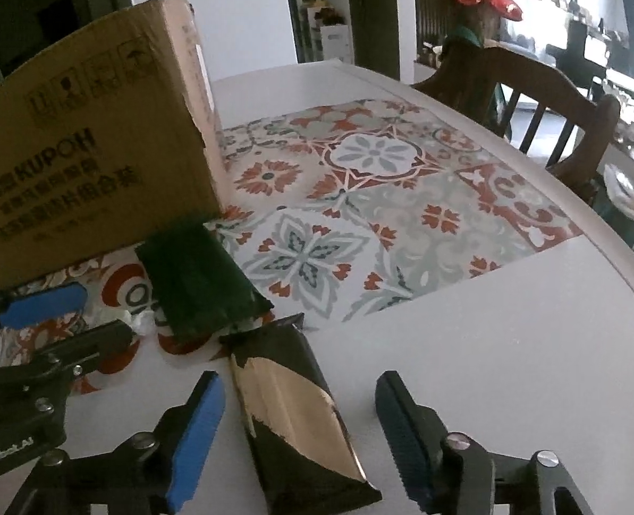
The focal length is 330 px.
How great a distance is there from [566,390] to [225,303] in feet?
0.56

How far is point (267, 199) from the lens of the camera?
0.23 metres

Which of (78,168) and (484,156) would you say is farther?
(484,156)

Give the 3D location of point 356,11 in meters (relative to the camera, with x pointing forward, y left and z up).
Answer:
(2.568, -0.426, 2.464)

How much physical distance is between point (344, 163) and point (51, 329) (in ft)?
0.82

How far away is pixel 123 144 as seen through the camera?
0.513ft

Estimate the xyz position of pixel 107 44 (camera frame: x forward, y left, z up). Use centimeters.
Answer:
(11.5, 10.3, 11.3)

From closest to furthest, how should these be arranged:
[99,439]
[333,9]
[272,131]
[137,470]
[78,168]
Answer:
[137,470] → [99,439] → [78,168] → [272,131] → [333,9]

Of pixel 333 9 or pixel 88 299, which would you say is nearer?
pixel 88 299

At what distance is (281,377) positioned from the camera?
11.9 cm

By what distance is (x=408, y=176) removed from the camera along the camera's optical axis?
235mm

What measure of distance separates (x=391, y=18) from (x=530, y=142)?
8.310 feet

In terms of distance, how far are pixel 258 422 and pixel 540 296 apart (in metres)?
0.15

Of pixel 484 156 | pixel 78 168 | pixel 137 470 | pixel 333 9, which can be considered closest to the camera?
pixel 137 470

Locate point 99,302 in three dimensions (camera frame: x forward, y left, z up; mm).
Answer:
(173, 137, -26)

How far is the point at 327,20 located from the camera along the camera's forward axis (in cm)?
284.4

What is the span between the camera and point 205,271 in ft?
0.55

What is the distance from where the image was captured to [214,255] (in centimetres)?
17.7

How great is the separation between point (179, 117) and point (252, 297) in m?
0.11

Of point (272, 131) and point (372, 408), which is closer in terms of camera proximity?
point (372, 408)

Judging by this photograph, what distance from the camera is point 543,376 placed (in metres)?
0.12

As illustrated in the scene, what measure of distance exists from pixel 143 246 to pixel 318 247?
112 mm

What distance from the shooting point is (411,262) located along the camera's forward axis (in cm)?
17.3
